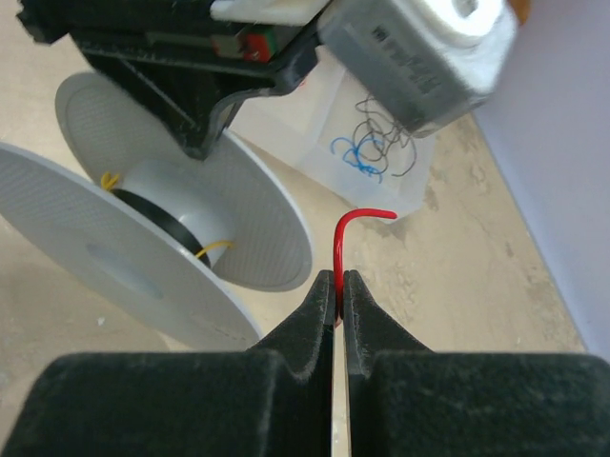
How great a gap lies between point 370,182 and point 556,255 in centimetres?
40.9

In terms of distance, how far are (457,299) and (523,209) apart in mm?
249

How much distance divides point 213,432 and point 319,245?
1.400 ft

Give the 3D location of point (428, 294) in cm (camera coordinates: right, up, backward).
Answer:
(15.5, -8.3, -50.7)

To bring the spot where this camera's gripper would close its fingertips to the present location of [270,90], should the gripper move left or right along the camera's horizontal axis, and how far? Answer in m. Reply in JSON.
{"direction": "left", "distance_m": 0.024}

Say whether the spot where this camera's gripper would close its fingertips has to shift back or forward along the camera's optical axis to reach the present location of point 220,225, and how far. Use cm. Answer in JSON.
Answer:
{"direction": "forward", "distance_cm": 11.9}

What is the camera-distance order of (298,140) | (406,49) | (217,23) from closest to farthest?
(406,49) → (217,23) → (298,140)

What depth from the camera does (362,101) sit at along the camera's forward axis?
54.9cm

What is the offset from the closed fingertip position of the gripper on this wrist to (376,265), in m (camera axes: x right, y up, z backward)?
(0.072, -0.026, -0.333)

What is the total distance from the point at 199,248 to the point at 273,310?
166 mm

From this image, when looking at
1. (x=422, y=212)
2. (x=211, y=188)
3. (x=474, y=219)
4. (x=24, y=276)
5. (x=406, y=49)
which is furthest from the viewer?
(x=474, y=219)

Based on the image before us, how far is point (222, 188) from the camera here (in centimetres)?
24.8

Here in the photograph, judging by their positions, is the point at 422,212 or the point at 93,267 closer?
the point at 93,267

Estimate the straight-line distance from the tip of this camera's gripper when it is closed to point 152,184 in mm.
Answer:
150

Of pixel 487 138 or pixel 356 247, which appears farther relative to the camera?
pixel 487 138

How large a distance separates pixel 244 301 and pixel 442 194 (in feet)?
1.09

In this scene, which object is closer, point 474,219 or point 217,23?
point 217,23

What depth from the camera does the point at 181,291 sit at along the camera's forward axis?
0.755 feet

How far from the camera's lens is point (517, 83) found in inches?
24.76

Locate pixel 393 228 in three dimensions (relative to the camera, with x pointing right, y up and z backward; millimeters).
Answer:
(112, 1, -513)

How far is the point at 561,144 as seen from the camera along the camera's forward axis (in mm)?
597

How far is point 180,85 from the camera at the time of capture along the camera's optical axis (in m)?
0.18

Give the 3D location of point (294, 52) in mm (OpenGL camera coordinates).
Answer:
(-3, 53, -127)

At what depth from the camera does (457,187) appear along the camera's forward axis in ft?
1.96

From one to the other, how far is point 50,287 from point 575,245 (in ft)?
2.26

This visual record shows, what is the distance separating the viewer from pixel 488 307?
21.58 inches

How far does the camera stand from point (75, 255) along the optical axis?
0.858 ft
